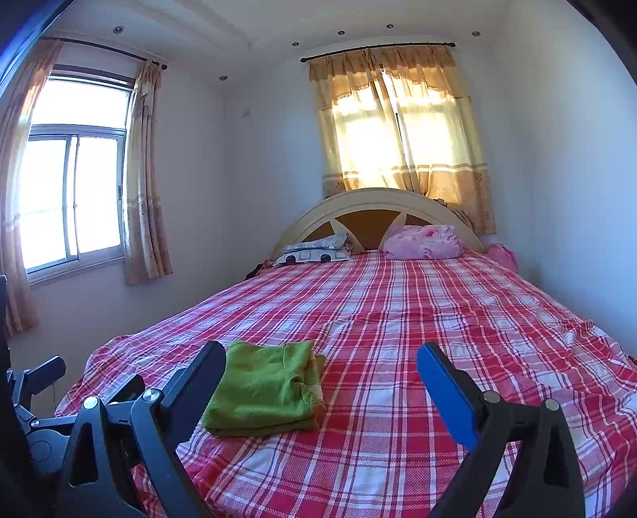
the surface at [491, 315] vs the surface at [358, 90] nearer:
the surface at [491, 315]
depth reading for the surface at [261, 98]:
7.3 feet
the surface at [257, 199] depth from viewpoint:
7.9 feet
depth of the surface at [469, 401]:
0.2 feet
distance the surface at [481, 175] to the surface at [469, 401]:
7.3 feet
